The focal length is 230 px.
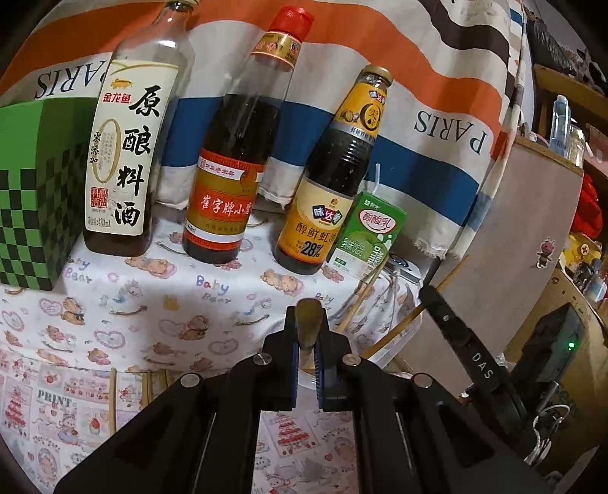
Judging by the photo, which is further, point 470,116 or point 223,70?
point 470,116

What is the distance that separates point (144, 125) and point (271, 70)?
0.359ft

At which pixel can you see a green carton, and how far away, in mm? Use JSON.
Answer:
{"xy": [367, 237], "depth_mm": 289}

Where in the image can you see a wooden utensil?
[309, 323]

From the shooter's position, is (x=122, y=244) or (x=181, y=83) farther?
(x=122, y=244)

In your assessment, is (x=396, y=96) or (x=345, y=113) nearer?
(x=345, y=113)

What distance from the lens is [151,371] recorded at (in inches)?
8.17

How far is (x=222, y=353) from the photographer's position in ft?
0.813

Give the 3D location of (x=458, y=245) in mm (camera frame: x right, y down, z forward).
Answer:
(264, -13, 331)

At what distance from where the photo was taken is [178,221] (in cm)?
24.4

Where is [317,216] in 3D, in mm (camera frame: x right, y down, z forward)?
(15, -37, 229)

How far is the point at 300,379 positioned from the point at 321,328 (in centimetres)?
12.4

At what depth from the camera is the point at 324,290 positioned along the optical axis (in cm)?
26.6

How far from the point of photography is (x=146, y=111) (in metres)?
0.114

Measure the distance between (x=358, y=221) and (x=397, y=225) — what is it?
0.162 ft

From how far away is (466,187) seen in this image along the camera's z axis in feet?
0.759

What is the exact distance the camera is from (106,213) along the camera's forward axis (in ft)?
0.447

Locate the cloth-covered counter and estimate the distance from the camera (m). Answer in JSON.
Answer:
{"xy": [152, 315], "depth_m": 0.176}

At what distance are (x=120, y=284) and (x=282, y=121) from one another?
21.3 centimetres

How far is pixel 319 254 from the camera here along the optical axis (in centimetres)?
25.2
